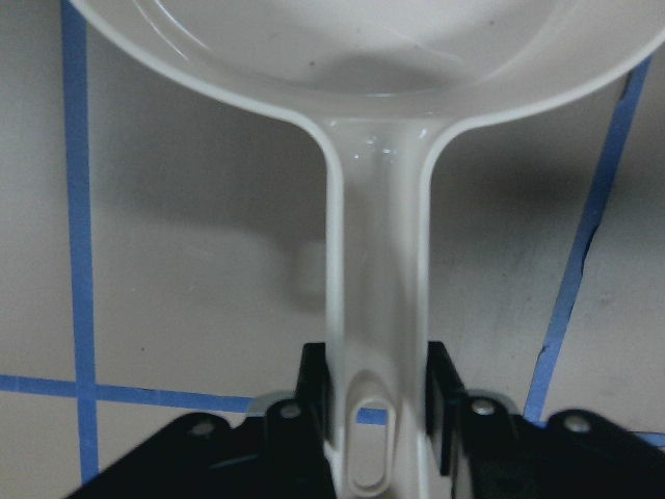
* **camera range to the point at (257, 338):** 24.3 centimeters
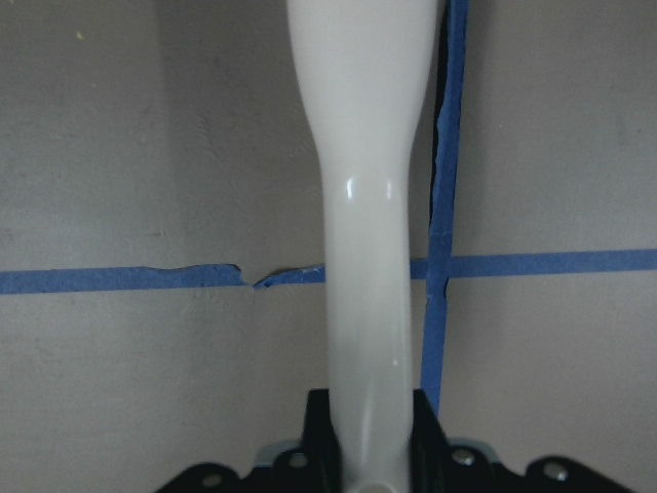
* **camera range to the point at (381, 241):** 12.3 centimeters
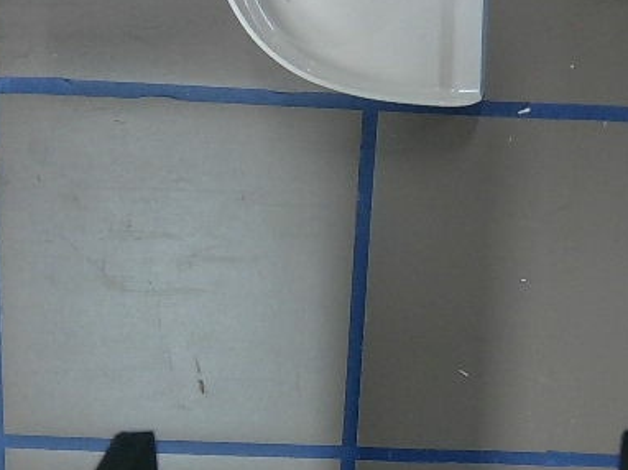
* **camera range to the point at (229, 378):** 51.4 centimeters
